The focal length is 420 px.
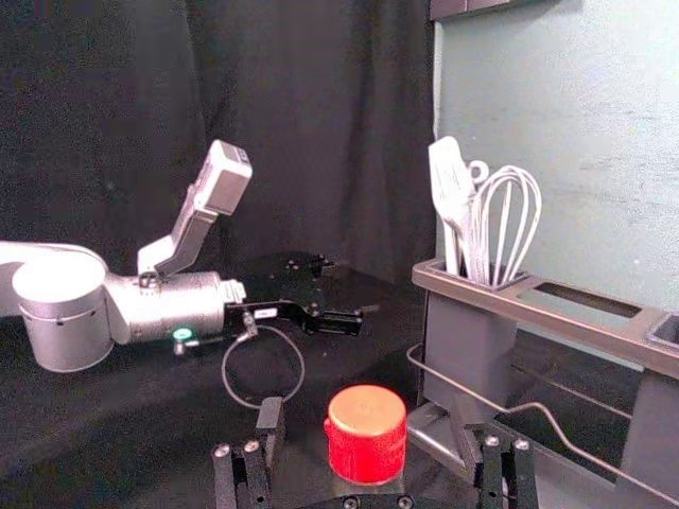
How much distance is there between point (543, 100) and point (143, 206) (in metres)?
0.740

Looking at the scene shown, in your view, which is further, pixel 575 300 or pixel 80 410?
pixel 80 410

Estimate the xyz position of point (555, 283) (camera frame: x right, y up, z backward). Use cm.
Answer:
(15.6, -2.0, -29.8)

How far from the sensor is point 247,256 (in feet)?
2.851

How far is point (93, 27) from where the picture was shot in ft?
2.076

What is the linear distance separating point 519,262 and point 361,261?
678 mm

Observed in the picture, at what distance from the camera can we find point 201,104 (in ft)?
2.431

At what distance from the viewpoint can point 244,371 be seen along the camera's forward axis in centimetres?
48.2

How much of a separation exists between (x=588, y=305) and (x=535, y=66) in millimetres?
622

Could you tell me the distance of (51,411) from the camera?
0.419 m

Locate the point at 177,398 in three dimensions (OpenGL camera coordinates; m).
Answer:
(-0.168, -0.149, -0.434)

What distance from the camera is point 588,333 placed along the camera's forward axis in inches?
9.24

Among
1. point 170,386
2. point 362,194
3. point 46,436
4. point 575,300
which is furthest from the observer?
point 362,194

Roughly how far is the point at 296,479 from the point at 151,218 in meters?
0.570

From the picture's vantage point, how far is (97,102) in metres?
0.663

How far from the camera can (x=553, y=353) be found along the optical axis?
0.508 meters

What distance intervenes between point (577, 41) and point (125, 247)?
2.787 ft

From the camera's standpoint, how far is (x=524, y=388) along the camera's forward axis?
0.451m

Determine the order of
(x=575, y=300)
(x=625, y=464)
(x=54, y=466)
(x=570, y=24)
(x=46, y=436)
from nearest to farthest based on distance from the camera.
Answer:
(x=625, y=464), (x=575, y=300), (x=54, y=466), (x=46, y=436), (x=570, y=24)

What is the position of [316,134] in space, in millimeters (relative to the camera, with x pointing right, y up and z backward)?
(-45, 248, -852)

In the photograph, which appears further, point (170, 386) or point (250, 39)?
point (250, 39)

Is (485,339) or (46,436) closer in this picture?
(485,339)

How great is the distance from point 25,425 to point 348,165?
27.06 inches
